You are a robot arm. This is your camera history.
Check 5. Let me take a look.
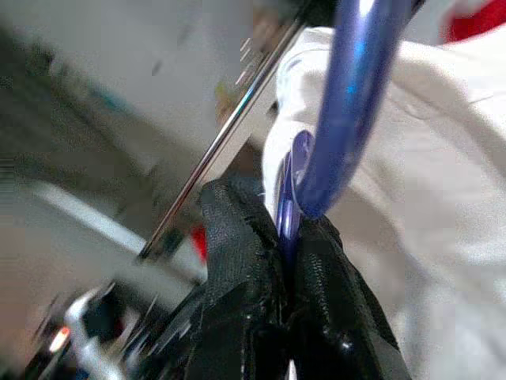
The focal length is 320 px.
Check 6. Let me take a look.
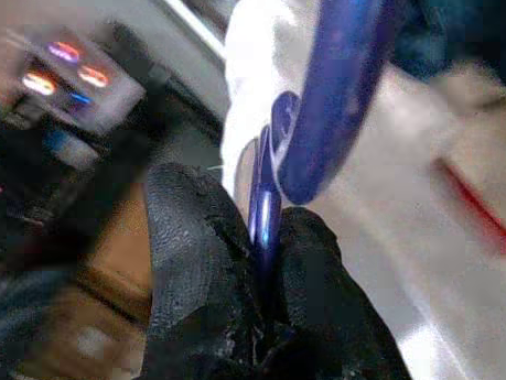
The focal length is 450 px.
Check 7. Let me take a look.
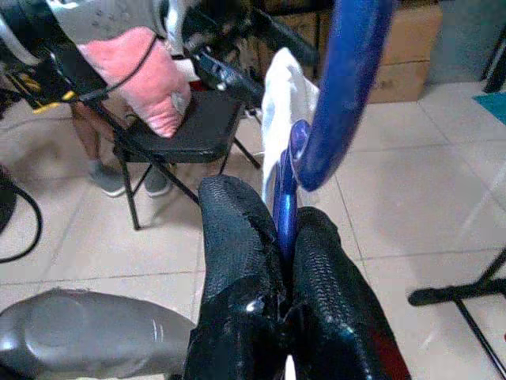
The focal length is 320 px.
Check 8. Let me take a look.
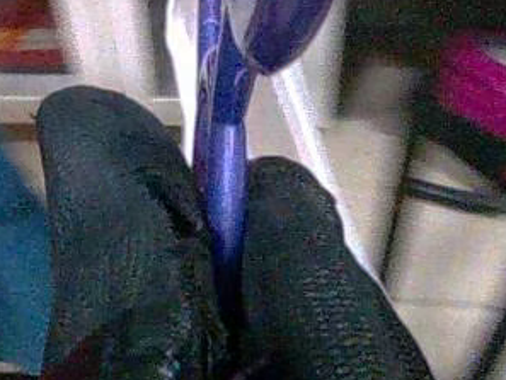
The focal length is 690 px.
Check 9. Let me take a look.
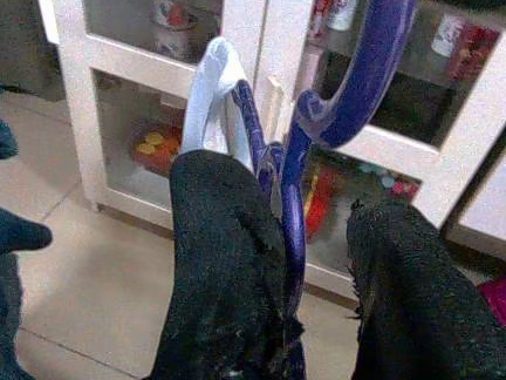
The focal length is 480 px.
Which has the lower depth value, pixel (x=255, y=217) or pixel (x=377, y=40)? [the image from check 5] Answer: Pixel (x=377, y=40).
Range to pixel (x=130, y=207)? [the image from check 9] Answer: 113.8 centimeters.
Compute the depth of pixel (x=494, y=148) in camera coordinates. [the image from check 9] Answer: 68.4 centimeters.
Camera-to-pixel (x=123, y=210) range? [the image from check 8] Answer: 6.9 centimeters.
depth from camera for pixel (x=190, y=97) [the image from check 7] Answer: 105.1 centimeters.
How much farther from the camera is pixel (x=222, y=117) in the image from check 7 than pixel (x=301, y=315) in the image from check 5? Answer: 89.1 centimeters.
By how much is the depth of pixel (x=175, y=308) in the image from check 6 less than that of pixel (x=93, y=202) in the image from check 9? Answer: 110.4 centimeters.
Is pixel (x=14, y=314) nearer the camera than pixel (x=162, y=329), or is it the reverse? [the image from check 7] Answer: Pixel (x=14, y=314).
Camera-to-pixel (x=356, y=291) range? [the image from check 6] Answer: 7.1 centimeters.
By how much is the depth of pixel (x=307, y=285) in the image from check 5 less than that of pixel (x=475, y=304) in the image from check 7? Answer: 83.0 centimeters.
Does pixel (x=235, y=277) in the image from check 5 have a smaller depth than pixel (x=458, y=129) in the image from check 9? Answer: Yes.
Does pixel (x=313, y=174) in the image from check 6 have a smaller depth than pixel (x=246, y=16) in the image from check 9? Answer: Yes.
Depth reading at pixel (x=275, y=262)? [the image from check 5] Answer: 6.4 centimeters.
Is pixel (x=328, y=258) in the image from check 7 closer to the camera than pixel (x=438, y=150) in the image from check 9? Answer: Yes.
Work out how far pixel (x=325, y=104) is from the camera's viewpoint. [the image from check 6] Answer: 5.6 centimeters.
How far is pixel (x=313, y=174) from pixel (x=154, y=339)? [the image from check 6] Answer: 3.1 centimeters.
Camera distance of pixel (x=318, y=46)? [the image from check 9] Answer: 69.6 centimeters.
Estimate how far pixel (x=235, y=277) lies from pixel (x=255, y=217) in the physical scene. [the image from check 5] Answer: 1.7 centimeters.
